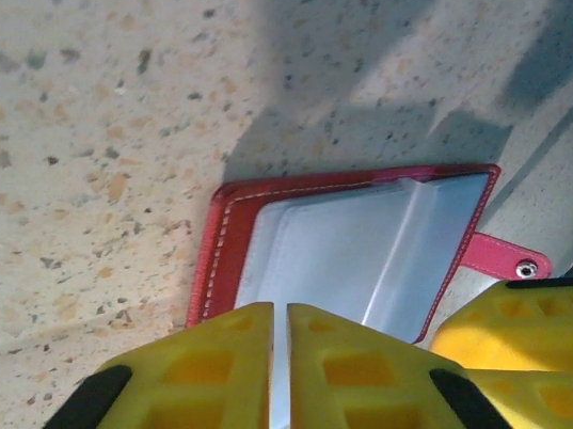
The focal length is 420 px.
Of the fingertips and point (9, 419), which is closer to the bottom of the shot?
Point (9, 419).
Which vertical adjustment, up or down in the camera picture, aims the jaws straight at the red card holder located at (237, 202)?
Up.
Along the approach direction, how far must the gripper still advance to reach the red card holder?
1.6 centimeters.
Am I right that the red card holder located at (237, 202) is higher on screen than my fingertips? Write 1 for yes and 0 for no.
1.
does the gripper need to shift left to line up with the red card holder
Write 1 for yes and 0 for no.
1
